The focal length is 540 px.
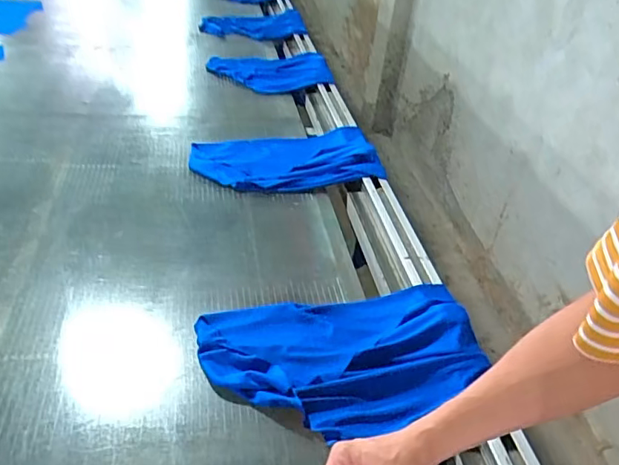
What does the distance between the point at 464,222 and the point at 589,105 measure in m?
0.75

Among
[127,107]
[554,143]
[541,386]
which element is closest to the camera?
[541,386]

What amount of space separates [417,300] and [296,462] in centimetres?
31.3

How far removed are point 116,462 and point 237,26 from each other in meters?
1.50

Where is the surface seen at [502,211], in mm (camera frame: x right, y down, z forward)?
(694, -76, 1939)

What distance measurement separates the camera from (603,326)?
38.6cm

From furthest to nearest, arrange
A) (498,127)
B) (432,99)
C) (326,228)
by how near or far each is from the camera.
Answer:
(432,99) > (498,127) > (326,228)

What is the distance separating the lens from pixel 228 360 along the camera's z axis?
72.6cm

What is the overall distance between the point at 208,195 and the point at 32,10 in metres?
1.10

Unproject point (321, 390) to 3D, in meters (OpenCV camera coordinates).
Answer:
(0.016, 0.205, 0.703)

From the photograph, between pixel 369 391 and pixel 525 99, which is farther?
pixel 525 99

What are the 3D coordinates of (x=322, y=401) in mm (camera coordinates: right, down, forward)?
(17, 218, 697)

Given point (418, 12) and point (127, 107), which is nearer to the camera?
point (127, 107)

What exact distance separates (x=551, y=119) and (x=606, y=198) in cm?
32.9

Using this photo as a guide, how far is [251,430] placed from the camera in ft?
2.17

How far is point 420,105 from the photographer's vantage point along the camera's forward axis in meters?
2.43

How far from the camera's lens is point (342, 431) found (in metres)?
0.67

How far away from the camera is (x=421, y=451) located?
51.9 cm

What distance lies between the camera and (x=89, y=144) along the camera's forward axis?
1.16 metres

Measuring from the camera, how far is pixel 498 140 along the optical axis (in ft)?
6.31

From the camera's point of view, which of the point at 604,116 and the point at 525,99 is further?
the point at 525,99

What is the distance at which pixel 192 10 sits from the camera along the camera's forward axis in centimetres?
182.1

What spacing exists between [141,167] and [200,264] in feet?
1.03
